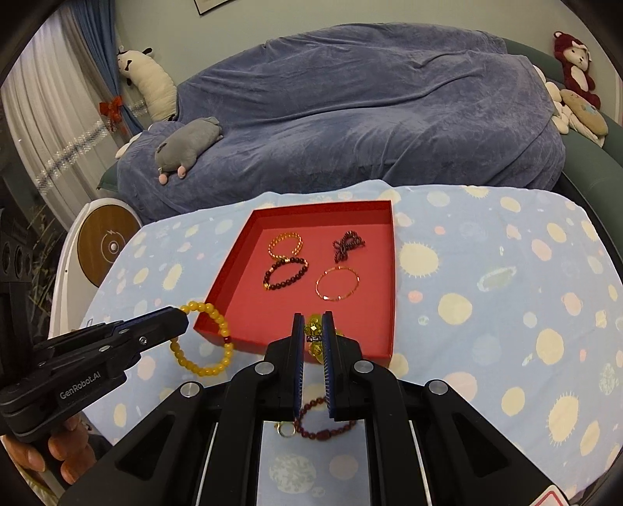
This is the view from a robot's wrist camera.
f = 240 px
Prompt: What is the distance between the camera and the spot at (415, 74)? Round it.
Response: approximately 0.84 m

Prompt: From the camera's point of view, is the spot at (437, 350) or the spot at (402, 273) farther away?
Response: the spot at (402, 273)

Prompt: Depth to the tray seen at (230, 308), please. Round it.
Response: approximately 0.35 m

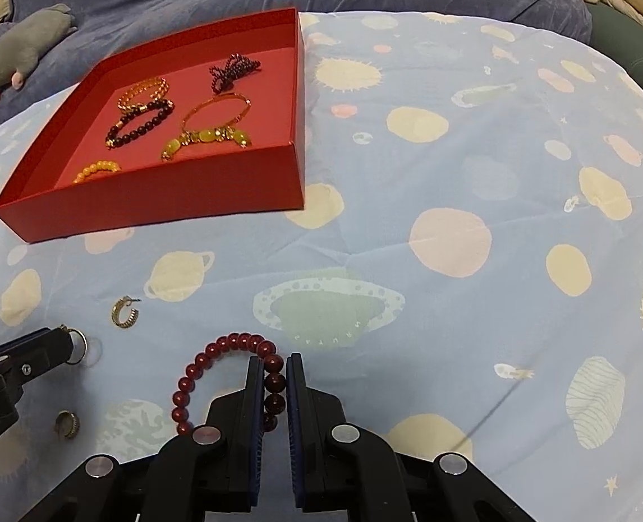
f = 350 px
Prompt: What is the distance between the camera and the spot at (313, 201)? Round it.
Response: approximately 0.20 m

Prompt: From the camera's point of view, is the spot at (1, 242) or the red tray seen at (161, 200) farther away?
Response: the spot at (1, 242)

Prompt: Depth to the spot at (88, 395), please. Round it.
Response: approximately 0.15 m

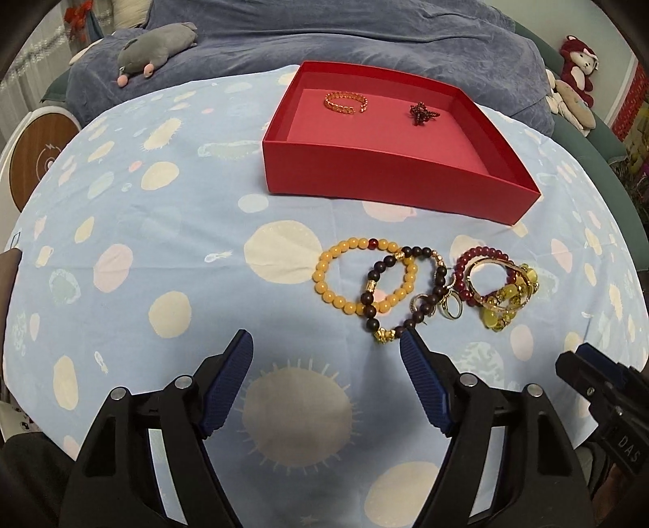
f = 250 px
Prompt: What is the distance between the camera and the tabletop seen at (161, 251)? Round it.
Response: approximately 0.16 m

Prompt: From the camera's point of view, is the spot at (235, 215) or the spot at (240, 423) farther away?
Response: the spot at (235, 215)

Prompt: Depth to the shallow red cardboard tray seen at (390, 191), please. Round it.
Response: approximately 0.18 m

